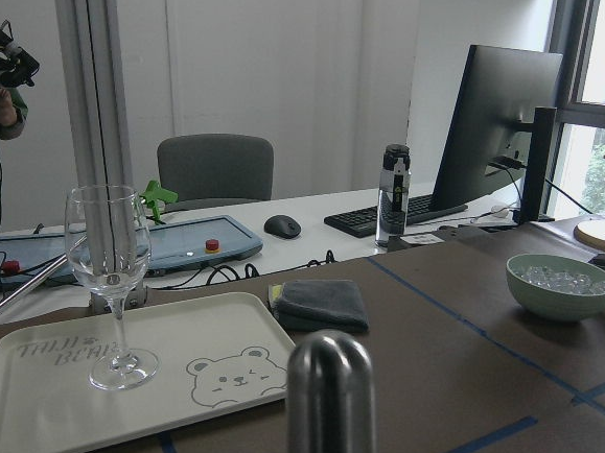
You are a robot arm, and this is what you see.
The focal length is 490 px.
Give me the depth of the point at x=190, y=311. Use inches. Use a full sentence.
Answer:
The range from the camera to the point at x=190, y=311 is 25.0in.
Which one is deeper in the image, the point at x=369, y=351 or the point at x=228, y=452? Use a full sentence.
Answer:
Measured from the camera, the farther of the point at x=228, y=452 and the point at x=369, y=351 is the point at x=369, y=351.
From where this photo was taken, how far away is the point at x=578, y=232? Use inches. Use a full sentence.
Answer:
The image puts the point at x=578, y=232 at a depth of 38.2in.
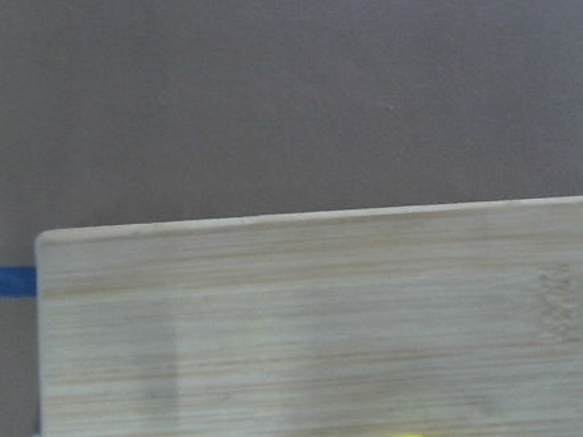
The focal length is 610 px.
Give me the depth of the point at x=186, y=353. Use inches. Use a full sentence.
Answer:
The range from the camera to the point at x=186, y=353 is 7.6in.
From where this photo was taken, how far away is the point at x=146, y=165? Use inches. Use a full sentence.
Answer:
The image puts the point at x=146, y=165 at a depth of 8.2in.
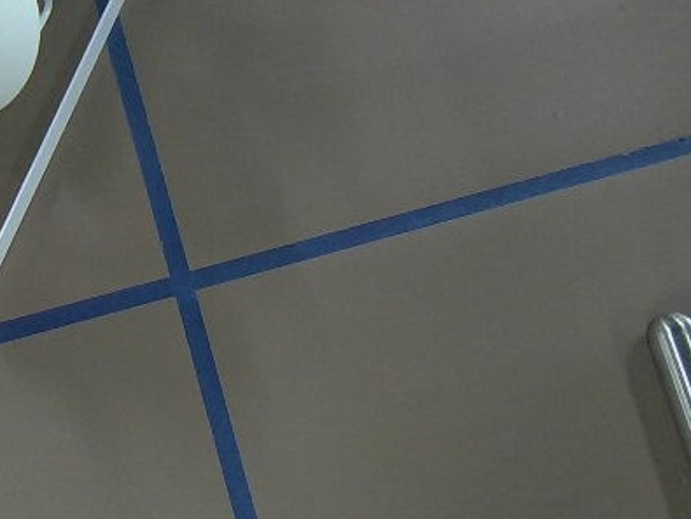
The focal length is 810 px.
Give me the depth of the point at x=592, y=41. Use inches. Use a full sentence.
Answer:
The range from the camera to the point at x=592, y=41 is 17.3in.
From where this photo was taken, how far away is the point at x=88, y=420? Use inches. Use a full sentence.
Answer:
The image puts the point at x=88, y=420 at a depth of 15.0in.
